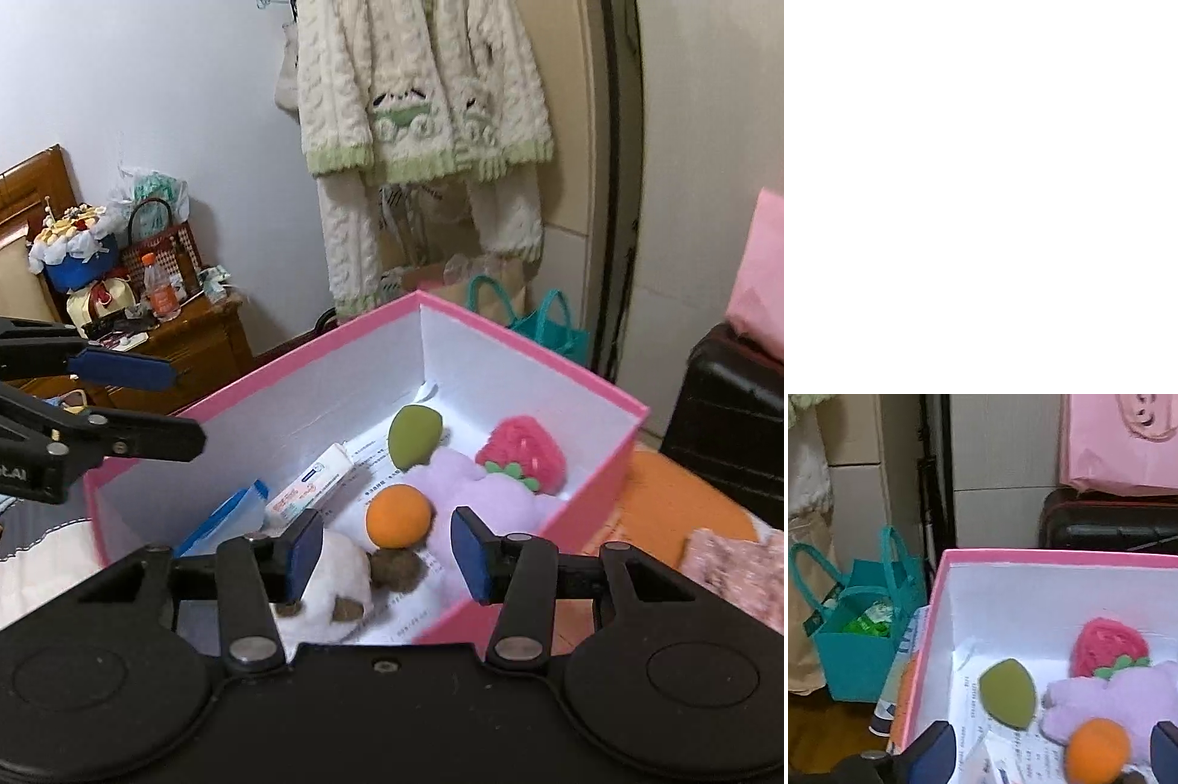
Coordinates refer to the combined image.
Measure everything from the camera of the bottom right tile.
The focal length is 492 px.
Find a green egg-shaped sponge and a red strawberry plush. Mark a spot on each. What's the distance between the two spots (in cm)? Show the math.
Green egg-shaped sponge: pixel (1008, 694), depth ~ 35.0 cm
Red strawberry plush: pixel (1109, 642), depth ~ 37.3 cm
Gap across the image ~ 8.4 cm
Depth gap = 37.3 - 35.0 = 2.3 cm
Distance = sqrt(gap across the image**2 + depth gap**2) = sqrt(8.4**2 + 2.3**2) = 8.7 cm
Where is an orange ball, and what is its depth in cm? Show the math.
Location: (1099, 752)
Edge pixels: (1064, 754), (1130, 754)
Size in pixels = 1130 - 1064 = 66 px
True size ~ 4.2 cm
Depth = focal length * true size / size in pixels = 492 * 4.2 / 66 = 31.3 cm
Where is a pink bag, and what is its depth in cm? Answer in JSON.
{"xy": [1142, 428], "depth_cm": 89.4}
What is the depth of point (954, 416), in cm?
94.2
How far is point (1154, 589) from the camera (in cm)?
37.5
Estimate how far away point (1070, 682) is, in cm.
35.9
